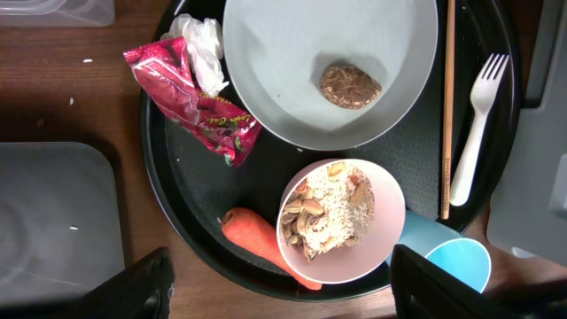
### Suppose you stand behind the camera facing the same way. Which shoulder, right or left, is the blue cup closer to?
Right

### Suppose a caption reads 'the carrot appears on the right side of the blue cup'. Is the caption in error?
Yes

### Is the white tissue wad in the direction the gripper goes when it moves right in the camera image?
No

